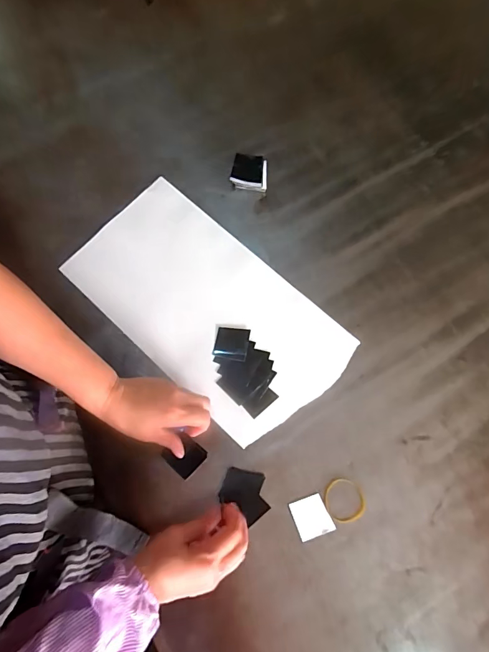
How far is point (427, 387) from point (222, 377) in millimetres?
271

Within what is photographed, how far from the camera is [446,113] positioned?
642 millimetres

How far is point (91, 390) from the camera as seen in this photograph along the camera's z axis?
40.6 centimetres

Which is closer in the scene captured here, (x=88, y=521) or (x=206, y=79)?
(x=88, y=521)

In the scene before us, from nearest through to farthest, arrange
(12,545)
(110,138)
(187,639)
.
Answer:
(12,545)
(187,639)
(110,138)

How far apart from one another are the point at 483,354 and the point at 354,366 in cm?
17.5

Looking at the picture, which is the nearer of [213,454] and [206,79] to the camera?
[213,454]

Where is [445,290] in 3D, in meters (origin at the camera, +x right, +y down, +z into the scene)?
(0.280, -0.047, 0.550)

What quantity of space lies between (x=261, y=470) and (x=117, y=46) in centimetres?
75.1

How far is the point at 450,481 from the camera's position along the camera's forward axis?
1.561 ft

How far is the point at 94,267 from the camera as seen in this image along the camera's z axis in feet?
1.804

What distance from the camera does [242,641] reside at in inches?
16.49

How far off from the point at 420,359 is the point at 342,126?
1.260ft

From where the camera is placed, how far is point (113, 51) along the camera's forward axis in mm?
684

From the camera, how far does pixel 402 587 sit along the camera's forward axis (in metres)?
0.442

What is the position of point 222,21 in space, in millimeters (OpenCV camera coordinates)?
(-44, -546, 718)

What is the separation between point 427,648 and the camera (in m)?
0.423

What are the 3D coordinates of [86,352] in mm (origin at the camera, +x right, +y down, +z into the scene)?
(-172, 30, 405)

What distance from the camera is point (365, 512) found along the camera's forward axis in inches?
18.33

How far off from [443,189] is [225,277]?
35.8 cm

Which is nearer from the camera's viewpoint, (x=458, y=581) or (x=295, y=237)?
(x=458, y=581)

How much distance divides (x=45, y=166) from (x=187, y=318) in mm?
331

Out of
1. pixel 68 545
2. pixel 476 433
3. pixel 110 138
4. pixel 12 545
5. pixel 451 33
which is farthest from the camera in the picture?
pixel 451 33
